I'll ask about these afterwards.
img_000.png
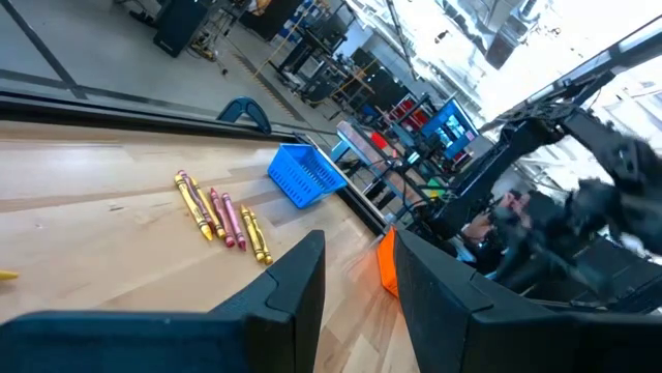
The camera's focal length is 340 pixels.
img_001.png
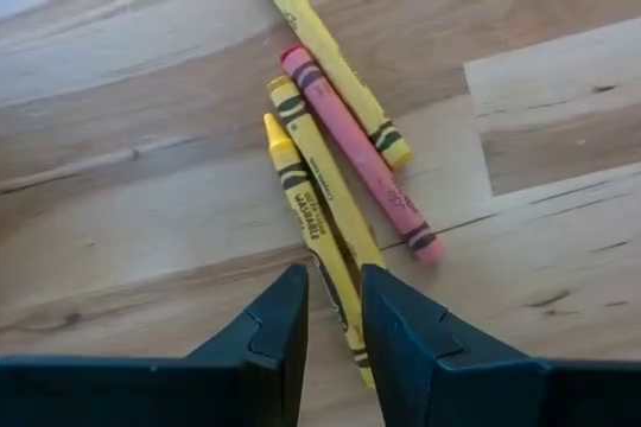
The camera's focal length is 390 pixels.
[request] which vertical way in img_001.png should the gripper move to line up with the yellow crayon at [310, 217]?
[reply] up
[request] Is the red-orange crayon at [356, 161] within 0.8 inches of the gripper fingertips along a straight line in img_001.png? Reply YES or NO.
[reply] NO
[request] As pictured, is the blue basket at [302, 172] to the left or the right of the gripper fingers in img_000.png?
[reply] left
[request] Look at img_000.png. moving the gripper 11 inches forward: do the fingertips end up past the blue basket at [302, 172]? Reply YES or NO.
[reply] NO
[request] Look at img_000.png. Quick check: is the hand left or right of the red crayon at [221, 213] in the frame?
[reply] right
